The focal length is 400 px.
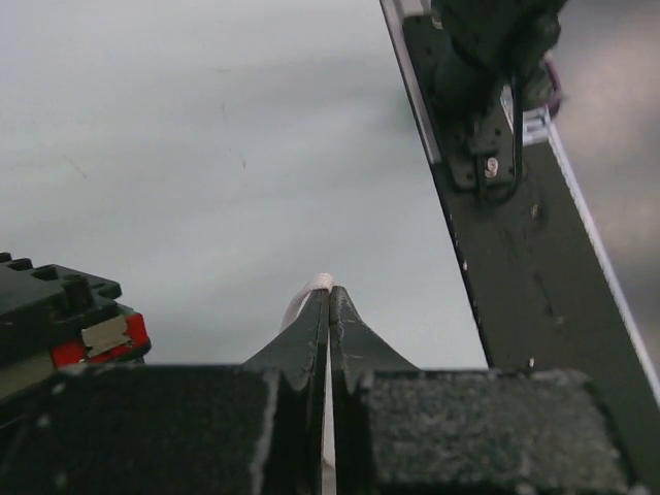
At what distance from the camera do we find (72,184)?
0.339 metres

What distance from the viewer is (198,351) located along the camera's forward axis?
0.304 meters

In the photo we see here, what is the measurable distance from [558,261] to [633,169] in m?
0.132

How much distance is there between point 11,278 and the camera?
0.312ft

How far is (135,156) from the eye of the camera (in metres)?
0.351

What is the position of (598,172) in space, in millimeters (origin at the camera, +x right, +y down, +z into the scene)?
(249, -73, 374)

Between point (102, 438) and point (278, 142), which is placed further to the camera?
point (278, 142)

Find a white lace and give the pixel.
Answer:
(326,279)

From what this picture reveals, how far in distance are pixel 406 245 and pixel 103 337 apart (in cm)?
27.8

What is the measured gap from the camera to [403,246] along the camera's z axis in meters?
0.341

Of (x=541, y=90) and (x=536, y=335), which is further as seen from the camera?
(x=541, y=90)

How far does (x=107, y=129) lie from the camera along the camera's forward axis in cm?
35.7

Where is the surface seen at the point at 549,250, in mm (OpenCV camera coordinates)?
(185, 0, 344)

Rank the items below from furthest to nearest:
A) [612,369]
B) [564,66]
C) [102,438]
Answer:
[564,66] → [612,369] → [102,438]

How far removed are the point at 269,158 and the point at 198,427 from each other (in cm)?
34.4

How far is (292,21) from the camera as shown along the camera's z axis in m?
0.408

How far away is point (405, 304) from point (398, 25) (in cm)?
29.2

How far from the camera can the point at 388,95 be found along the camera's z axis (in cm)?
38.8
